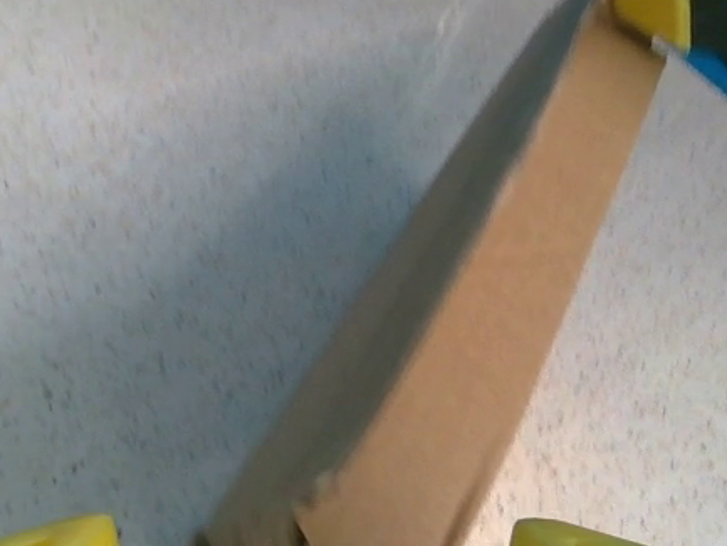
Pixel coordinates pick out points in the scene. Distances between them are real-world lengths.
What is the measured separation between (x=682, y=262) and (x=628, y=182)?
0.253ft

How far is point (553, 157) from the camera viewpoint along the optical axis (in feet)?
0.735

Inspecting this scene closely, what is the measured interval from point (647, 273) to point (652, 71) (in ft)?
0.707

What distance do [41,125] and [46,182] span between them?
46 millimetres

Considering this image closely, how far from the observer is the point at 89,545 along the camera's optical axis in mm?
78

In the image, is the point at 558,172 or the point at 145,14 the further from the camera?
the point at 145,14

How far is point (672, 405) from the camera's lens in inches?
15.87

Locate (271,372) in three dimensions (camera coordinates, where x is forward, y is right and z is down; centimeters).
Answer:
(33.3, -4.8, 5.1)

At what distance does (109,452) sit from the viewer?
0.284 m

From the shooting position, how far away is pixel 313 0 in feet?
1.788

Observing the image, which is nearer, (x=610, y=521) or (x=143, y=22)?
(x=610, y=521)

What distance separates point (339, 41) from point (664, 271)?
294 millimetres

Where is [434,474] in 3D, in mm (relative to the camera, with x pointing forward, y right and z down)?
(150, 16, 46)

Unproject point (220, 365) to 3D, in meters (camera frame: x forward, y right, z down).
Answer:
(0.327, -0.073, 0.047)

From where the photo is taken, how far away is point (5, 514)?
10.03 inches

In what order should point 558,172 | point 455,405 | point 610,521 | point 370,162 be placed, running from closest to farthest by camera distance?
point 455,405 < point 558,172 < point 610,521 < point 370,162

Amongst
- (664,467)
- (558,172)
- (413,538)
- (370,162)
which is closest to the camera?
(413,538)

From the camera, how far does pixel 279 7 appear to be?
525 mm

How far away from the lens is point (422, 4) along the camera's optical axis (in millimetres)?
591

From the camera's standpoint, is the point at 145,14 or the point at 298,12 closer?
the point at 145,14

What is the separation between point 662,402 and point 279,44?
0.360m

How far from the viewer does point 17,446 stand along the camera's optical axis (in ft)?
0.893

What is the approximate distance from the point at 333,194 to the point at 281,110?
0.080m
